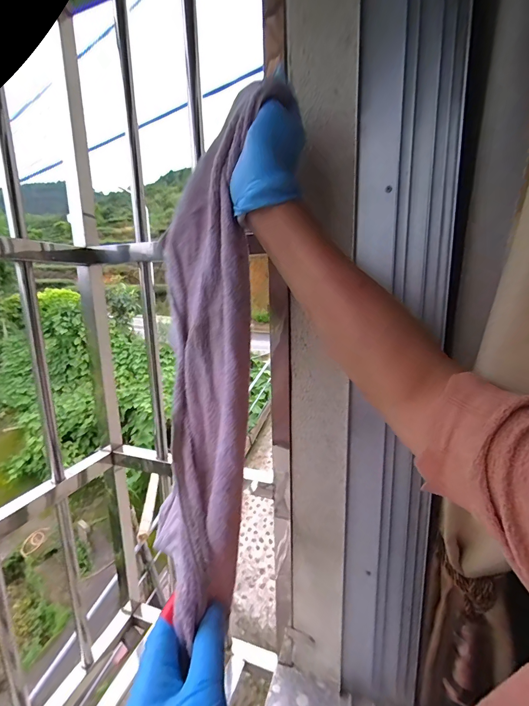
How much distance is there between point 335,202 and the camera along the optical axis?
0.414 metres

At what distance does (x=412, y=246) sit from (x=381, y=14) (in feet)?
0.845

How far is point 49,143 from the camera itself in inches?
23.18

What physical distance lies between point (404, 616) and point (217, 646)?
0.404 metres

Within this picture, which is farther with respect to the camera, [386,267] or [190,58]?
[190,58]

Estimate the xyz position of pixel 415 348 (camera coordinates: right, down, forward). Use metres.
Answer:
(0.137, -0.004, 0.293)

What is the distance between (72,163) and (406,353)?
2.023ft

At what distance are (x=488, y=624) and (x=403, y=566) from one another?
126 mm

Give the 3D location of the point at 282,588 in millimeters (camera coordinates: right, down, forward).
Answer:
(31, 416, 572)

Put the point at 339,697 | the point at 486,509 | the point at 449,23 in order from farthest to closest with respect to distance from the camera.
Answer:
1. the point at 339,697
2. the point at 449,23
3. the point at 486,509

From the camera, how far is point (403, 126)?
14.72 inches

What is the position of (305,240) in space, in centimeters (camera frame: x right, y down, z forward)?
(3.8, -10.4, 29.9)

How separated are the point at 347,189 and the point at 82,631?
2.910ft

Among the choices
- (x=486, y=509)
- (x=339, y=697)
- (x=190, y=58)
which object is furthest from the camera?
(x=339, y=697)

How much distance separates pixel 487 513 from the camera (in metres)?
0.215

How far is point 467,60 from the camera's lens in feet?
1.125

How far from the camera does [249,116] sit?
12.20 inches

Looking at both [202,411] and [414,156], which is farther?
[414,156]

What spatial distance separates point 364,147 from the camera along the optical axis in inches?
15.33

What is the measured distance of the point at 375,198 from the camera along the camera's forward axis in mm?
399

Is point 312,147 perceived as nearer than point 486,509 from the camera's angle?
No

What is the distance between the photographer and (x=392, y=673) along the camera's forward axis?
494 millimetres

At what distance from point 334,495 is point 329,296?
334mm
